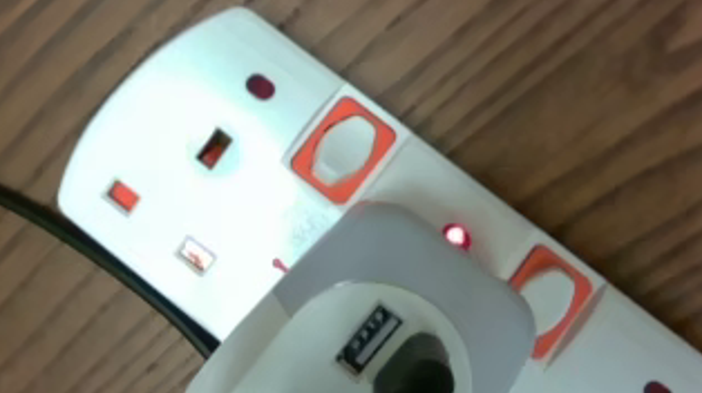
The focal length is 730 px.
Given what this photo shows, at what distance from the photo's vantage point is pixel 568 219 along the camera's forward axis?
7.35 inches

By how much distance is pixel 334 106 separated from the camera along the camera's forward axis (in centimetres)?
16.7

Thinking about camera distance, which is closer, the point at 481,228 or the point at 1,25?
the point at 481,228

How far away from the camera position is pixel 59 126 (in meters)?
0.191

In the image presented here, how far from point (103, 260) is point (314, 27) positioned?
0.083 meters

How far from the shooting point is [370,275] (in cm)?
13.1

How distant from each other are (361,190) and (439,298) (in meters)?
0.041

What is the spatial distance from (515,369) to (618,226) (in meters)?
0.065

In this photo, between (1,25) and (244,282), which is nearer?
(244,282)

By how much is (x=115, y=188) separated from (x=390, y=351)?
0.078 meters

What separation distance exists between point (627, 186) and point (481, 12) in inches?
2.16

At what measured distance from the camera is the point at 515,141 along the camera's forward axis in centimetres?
18.7

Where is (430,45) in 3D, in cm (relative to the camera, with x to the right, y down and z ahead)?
(1.9, -3.7, 18.7)

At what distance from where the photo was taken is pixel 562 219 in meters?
0.187

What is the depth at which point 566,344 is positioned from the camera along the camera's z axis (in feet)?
0.532

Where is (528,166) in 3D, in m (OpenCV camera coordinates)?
(0.043, -0.007, 0.187)

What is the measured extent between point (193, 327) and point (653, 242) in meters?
0.118

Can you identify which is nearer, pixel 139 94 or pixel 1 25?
pixel 139 94

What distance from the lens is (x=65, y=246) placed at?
0.193 metres

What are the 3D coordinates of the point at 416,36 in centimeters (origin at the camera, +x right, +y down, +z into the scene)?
(1.5, -3.9, 18.7)

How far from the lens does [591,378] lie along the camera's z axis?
0.162 m
